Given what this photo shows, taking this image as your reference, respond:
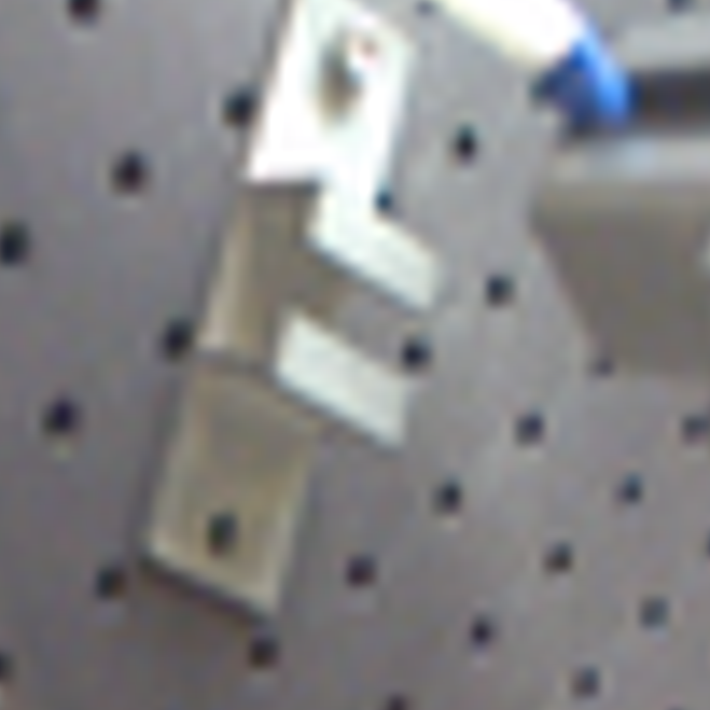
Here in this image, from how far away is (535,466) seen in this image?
0.298 metres

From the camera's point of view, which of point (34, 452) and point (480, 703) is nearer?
point (34, 452)

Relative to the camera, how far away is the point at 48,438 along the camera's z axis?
9.15 inches

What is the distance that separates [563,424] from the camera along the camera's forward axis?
0.302m

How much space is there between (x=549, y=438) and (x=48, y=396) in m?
0.112

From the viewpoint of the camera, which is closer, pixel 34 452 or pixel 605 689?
pixel 34 452

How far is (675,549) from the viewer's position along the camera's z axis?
326mm

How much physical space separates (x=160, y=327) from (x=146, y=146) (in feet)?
0.075

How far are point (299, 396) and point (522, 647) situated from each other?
3.44 inches

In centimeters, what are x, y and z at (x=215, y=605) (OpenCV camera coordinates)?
(-2.4, 3.3, 25.3)

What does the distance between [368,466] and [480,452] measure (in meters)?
0.027

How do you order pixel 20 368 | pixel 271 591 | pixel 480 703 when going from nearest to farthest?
pixel 20 368, pixel 271 591, pixel 480 703

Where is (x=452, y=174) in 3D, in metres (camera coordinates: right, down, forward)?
(0.019, -0.026, 0.280)

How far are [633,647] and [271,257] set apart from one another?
121 mm

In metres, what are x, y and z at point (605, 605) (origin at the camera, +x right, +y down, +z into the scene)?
(0.054, 0.041, 0.313)

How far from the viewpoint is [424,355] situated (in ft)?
0.920

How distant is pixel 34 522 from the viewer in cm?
23.1

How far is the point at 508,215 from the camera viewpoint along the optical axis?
289 mm

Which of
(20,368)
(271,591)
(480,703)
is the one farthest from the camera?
(480,703)

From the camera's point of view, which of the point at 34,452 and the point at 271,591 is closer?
the point at 34,452

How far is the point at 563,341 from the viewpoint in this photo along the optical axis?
0.300m

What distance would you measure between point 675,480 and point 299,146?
0.390 feet

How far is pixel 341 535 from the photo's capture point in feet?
0.882
